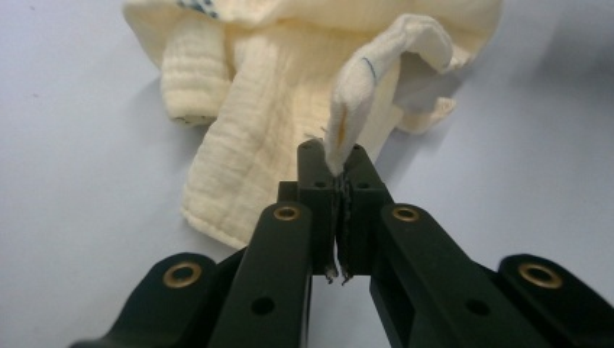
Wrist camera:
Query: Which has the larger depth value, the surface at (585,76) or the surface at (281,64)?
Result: The surface at (585,76)
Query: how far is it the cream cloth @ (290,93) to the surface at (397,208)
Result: 10.5 centimetres
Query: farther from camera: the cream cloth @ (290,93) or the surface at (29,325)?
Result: The cream cloth @ (290,93)
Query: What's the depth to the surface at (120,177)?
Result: 15.1 centimetres
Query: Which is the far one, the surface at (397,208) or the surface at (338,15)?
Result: The surface at (338,15)
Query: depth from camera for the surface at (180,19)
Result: 14.2 centimetres
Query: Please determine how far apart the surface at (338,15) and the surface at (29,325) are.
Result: 19.0 centimetres
